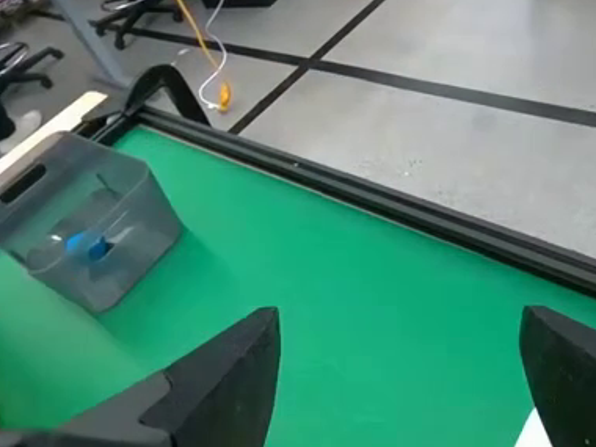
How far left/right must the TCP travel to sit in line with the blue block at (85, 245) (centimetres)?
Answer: 23.2cm to the left
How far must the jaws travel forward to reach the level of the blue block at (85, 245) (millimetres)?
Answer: 298mm
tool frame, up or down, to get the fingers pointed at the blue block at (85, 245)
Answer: down
